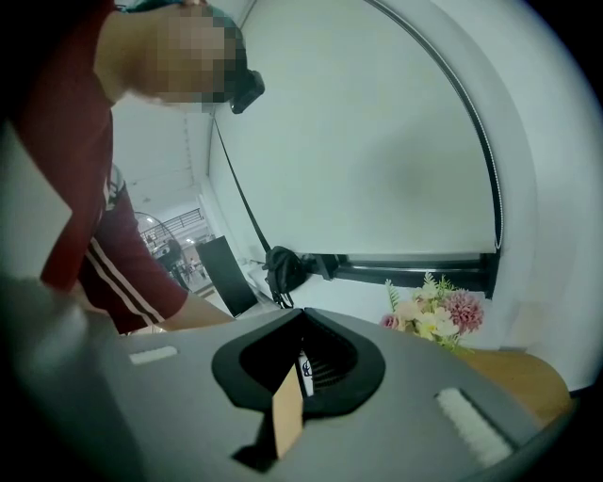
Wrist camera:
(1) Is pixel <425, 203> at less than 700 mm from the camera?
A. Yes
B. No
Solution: A
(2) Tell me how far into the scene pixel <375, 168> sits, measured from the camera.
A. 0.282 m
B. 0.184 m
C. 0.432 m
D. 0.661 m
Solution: C
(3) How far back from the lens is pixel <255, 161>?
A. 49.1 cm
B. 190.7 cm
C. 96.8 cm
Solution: C
